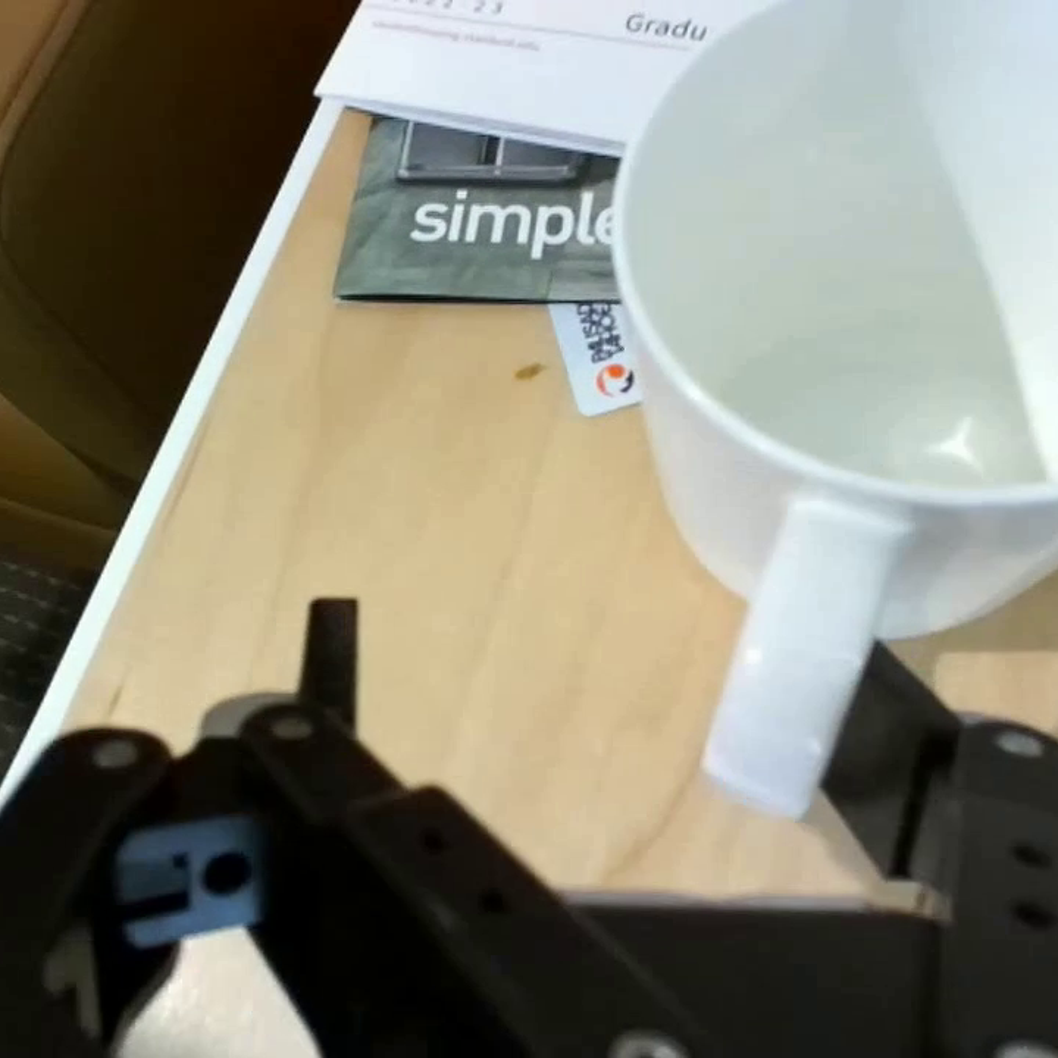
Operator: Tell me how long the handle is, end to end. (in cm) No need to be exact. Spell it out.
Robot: Four centimetres
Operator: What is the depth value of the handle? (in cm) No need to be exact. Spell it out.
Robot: Fourteen centimetres
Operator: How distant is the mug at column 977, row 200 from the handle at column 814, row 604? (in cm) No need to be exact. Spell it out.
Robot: Ten centimetres
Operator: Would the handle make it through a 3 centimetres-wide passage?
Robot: Yes
